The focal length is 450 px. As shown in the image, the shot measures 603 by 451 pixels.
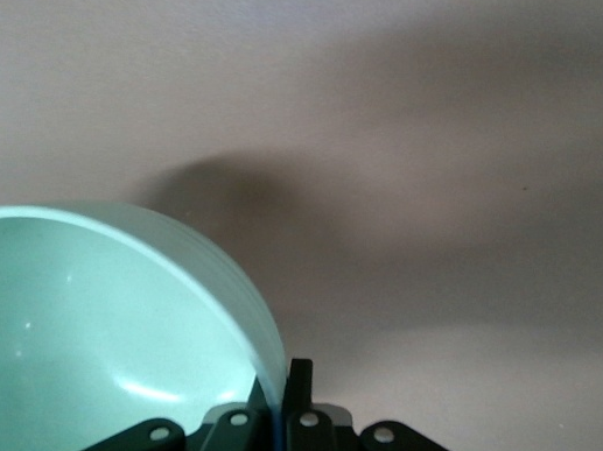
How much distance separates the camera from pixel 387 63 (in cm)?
16.0

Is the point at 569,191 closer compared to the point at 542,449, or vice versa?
the point at 569,191

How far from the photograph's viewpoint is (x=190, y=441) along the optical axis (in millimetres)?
114

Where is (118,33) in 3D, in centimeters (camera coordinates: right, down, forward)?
(-7.1, -7.5, 17.7)

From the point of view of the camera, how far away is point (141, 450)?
104mm

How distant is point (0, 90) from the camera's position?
20.0cm

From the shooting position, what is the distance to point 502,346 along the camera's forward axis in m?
0.201

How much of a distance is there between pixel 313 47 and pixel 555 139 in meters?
0.094

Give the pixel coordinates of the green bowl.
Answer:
(82, 336)

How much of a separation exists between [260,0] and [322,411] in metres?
0.138

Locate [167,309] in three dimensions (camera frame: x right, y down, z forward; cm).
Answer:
(-5.3, 3.3, 18.2)

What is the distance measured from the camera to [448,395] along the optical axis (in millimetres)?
220

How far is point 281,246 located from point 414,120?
0.260 feet

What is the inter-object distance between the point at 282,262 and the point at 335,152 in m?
0.058

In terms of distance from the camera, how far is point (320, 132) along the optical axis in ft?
0.577

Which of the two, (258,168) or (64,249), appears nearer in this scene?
(64,249)

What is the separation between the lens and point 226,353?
0.183 meters

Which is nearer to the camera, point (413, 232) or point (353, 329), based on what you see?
point (413, 232)
